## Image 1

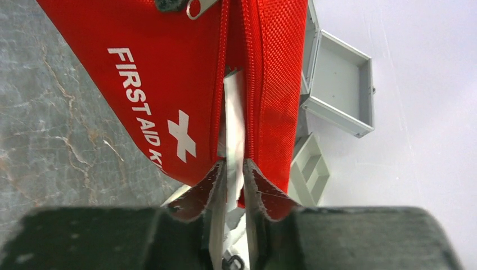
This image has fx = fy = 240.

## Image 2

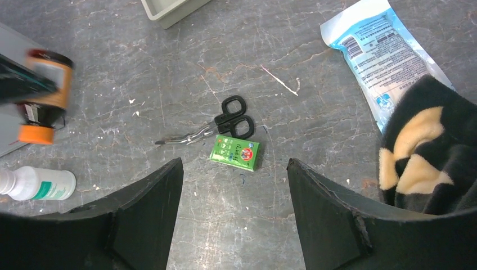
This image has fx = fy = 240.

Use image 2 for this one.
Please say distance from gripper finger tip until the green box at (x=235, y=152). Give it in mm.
151
